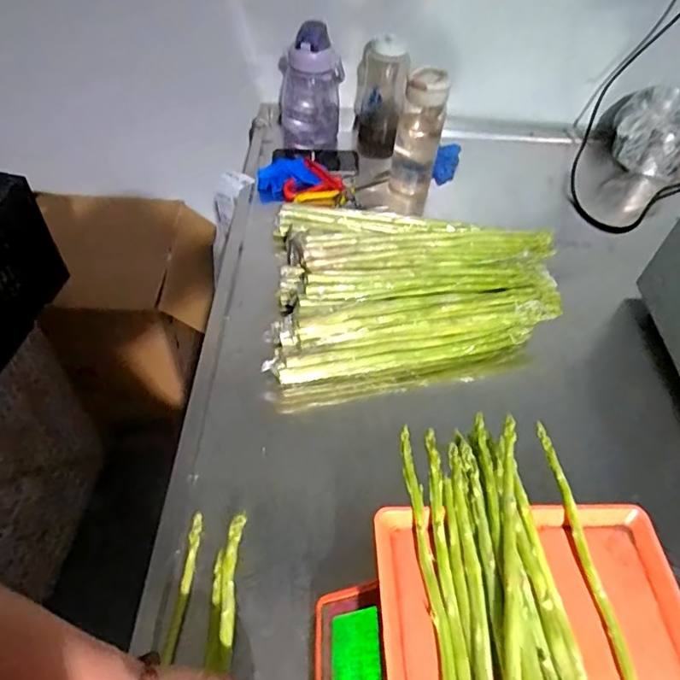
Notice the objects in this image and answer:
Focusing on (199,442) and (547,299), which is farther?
(547,299)

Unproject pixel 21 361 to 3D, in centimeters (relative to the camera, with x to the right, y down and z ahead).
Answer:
(-61.3, 4.2, 101.2)

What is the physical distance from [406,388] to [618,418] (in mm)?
292

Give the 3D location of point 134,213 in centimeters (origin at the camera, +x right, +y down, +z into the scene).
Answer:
(-47.1, -29.1, 120.5)

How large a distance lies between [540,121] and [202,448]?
0.99 metres

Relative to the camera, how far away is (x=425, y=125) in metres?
0.89

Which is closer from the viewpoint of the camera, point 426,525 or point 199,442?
point 426,525

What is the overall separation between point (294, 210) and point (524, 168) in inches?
25.22

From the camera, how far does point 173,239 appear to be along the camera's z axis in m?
1.19

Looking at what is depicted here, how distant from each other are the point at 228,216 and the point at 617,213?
0.81 metres

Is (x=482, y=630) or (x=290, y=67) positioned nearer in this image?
(x=482, y=630)

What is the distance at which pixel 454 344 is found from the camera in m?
0.69

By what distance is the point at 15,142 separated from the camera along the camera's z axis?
1059 millimetres

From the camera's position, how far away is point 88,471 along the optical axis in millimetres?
1293

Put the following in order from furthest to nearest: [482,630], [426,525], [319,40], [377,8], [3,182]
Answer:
[377,8]
[319,40]
[3,182]
[426,525]
[482,630]

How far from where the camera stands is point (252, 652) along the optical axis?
1.551ft

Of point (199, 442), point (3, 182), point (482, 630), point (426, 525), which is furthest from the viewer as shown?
point (3, 182)

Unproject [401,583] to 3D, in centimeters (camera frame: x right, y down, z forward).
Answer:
(4.8, 19.0, 41.1)

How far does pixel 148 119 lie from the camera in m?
1.09

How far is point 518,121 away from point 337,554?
1.00m

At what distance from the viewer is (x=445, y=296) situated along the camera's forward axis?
67.9 cm

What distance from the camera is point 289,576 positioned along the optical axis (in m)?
0.52

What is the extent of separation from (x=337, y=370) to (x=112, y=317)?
0.64 meters
